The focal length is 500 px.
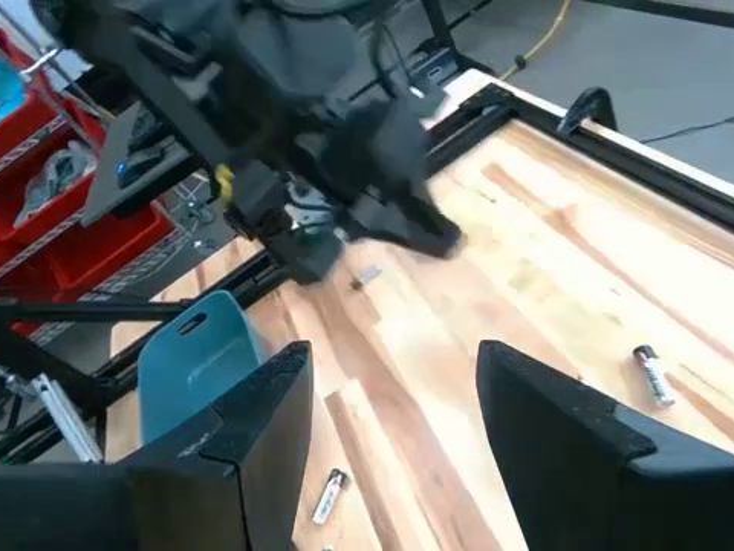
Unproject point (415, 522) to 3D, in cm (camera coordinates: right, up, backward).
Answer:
(4.0, -20.9, -41.8)

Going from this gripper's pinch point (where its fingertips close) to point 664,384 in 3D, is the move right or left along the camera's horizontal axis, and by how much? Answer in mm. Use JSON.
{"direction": "right", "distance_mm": 225}

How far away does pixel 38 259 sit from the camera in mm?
2284

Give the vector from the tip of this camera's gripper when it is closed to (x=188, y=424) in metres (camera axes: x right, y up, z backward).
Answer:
(-0.032, -0.001, 0.042)

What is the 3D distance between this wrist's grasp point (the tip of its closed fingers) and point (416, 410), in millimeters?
394

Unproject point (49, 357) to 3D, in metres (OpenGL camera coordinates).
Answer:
(-0.431, -0.111, -0.658)

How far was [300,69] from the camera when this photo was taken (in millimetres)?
285

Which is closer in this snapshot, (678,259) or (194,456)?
(194,456)

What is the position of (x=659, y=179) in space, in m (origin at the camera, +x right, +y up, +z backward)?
(0.295, 0.096, -0.506)

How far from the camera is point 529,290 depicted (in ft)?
1.68

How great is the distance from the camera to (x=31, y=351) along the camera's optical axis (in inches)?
25.05

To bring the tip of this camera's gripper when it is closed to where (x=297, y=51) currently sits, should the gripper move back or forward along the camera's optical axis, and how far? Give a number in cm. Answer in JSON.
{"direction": "forward", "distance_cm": 17.4}

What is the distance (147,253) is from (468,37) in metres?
2.18

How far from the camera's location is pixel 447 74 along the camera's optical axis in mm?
2761

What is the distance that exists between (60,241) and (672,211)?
2.52 meters

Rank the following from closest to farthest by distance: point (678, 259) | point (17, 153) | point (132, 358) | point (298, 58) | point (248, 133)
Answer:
1. point (298, 58)
2. point (248, 133)
3. point (678, 259)
4. point (132, 358)
5. point (17, 153)

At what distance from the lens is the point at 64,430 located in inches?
25.73

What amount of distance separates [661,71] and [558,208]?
1.83 metres

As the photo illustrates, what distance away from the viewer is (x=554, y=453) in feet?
0.24

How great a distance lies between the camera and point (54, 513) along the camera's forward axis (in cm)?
3.4

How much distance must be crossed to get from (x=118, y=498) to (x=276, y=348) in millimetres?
617

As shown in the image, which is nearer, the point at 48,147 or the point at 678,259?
the point at 678,259

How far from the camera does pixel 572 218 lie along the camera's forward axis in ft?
1.78

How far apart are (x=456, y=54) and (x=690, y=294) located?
2.69 meters

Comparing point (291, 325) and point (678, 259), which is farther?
point (291, 325)

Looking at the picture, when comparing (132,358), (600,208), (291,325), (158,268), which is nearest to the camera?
(600,208)

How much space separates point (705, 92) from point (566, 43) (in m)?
0.81
